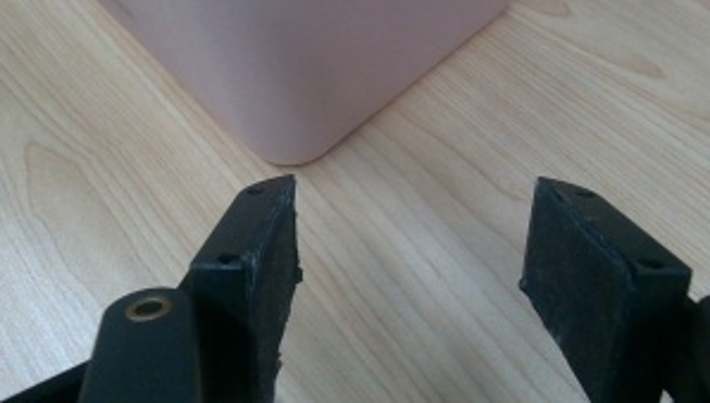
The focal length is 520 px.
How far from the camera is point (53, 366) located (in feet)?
0.563

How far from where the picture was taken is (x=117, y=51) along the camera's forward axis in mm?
235

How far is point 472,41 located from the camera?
23.5cm

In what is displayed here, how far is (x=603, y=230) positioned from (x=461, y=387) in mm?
101

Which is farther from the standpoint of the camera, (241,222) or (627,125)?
(627,125)

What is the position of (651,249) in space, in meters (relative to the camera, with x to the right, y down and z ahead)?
(0.044, 0.007, 0.076)

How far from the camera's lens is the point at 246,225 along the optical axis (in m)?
0.085

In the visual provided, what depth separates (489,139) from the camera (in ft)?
0.689

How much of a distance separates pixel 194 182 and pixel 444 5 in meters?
0.117

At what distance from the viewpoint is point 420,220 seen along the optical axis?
0.194 m

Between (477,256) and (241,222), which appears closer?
(241,222)

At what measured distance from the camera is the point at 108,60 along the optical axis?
9.15 inches

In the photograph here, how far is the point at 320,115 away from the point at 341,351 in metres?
0.081

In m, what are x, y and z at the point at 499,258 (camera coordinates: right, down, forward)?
(0.052, 0.021, 0.186)

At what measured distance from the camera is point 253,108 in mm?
173

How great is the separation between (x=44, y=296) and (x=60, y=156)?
5.9 cm

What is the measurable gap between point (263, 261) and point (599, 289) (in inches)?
2.03

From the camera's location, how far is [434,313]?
0.583ft

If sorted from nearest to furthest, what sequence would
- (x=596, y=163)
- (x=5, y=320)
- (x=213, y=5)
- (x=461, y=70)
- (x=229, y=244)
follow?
(x=229, y=244) → (x=213, y=5) → (x=5, y=320) → (x=596, y=163) → (x=461, y=70)

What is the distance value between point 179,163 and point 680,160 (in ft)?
0.656

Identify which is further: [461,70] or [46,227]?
[461,70]

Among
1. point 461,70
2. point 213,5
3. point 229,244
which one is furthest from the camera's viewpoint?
point 461,70

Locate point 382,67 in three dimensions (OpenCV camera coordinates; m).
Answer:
(0.010, -0.050, 0.192)
